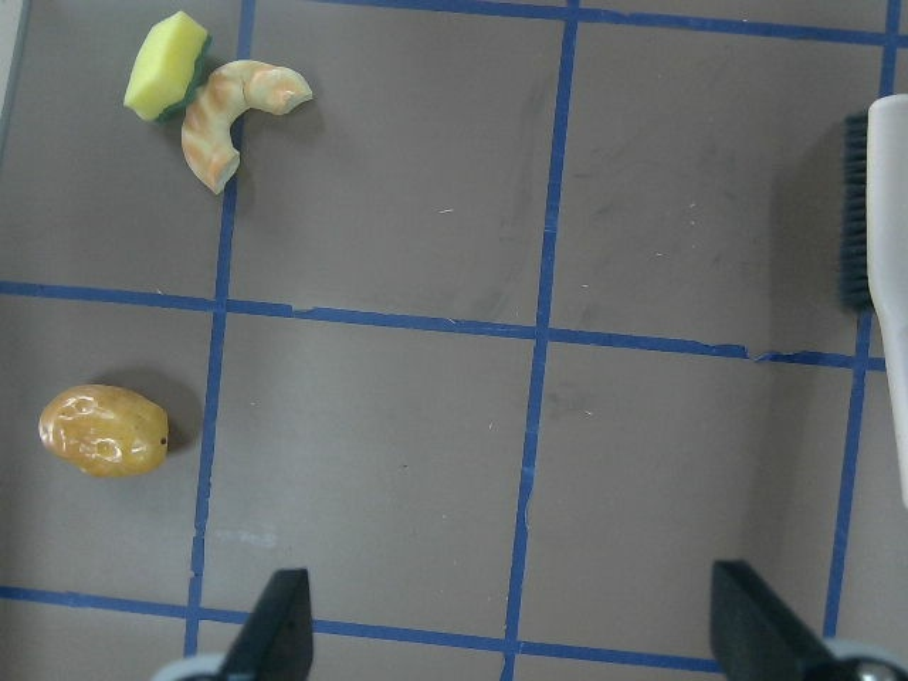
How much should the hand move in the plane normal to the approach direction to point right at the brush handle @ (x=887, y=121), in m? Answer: right 0.267 m, up 0.174 m
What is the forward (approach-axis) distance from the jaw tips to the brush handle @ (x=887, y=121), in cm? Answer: ~29.1 cm
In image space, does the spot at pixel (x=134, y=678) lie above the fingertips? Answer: no
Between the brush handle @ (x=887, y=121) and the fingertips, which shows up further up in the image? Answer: the brush handle @ (x=887, y=121)
